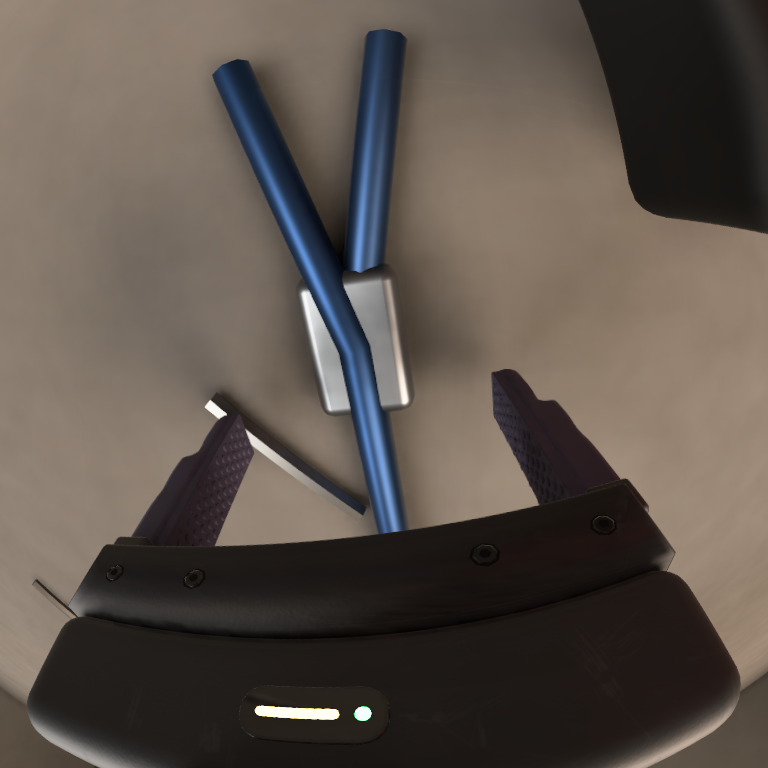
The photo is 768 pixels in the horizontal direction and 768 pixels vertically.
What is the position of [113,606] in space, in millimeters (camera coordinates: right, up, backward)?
(-50, -41, -51)

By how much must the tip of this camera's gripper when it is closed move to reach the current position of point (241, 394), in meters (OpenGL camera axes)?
(-0.059, 0.007, -0.021)

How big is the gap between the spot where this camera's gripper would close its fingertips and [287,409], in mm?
45

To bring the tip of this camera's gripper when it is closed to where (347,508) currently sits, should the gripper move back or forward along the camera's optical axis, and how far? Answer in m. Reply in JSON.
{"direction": "forward", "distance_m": 0.039}

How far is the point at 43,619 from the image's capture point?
0.302 meters

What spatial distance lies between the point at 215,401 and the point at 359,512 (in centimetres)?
9.1

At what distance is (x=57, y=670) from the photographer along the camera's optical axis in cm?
3.6

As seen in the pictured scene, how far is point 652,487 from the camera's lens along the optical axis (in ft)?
0.683

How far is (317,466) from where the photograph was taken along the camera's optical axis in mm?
190

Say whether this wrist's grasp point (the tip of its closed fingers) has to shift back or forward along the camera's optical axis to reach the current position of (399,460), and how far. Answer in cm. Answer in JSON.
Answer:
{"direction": "forward", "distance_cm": 3.8}

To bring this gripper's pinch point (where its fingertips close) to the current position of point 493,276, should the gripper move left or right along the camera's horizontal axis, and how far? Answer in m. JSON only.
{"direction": "right", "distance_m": 0.053}

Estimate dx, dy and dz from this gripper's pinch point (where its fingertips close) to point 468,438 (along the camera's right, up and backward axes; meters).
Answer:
(0.048, -0.014, -0.034)

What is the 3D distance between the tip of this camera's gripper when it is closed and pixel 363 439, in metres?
0.013

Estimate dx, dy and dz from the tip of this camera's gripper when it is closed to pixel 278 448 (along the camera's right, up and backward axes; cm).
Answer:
(-4.3, -1.8, -2.6)

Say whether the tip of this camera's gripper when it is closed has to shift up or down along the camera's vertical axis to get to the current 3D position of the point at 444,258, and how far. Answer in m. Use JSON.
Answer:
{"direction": "up", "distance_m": 0.063}

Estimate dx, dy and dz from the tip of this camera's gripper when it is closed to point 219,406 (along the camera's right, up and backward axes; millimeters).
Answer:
(-68, 2, -14)

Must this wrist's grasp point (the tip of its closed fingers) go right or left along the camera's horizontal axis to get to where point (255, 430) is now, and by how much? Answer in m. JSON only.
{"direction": "left", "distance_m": 0.053}

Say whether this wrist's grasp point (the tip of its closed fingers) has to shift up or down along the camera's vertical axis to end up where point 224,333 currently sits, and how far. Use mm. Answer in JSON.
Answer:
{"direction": "up", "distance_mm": 34}
